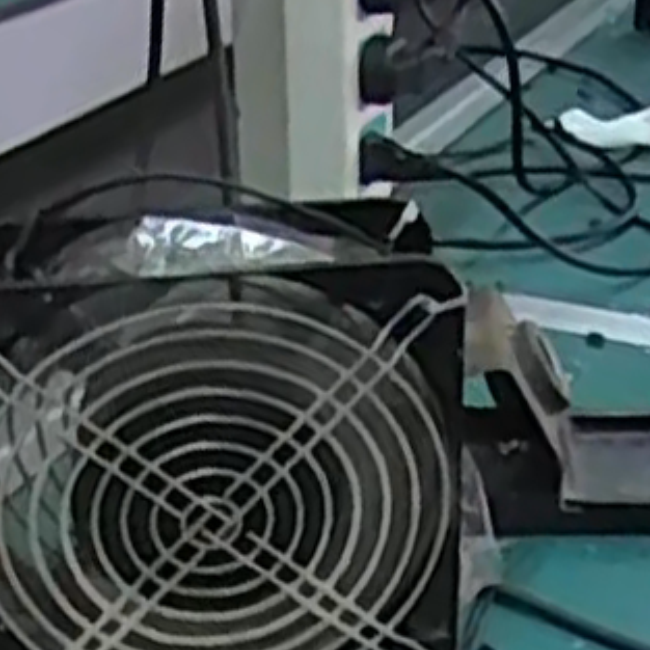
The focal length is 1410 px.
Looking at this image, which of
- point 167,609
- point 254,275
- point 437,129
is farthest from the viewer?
point 437,129

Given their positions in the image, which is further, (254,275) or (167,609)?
(167,609)

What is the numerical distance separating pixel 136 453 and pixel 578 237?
1.461 feet

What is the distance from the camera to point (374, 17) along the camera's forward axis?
2.207ft

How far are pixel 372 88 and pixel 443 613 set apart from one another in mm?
316

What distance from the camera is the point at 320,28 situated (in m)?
0.67

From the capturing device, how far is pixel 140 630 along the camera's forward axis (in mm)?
425

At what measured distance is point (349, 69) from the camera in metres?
0.68

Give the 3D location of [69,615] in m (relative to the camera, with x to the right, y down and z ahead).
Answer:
(-0.076, 0.086, 0.421)

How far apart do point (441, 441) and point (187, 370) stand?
0.08m

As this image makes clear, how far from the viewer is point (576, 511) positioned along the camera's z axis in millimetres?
523

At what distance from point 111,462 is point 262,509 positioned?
0.05 meters

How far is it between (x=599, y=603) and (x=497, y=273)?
29.7 centimetres

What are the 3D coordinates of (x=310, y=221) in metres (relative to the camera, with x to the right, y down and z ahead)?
(-0.004, -0.031, 0.427)

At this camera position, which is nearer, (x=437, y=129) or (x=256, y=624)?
(x=256, y=624)

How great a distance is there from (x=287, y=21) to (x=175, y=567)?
1.065ft

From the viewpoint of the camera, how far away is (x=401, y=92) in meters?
0.69

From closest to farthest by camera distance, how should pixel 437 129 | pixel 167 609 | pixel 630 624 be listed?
pixel 167 609
pixel 630 624
pixel 437 129

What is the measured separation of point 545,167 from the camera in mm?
873

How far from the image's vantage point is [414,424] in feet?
1.34

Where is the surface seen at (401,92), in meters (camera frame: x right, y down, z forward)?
(0.037, -0.112, 0.690)

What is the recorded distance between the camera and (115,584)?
41.8 centimetres

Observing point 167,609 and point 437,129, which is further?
point 437,129
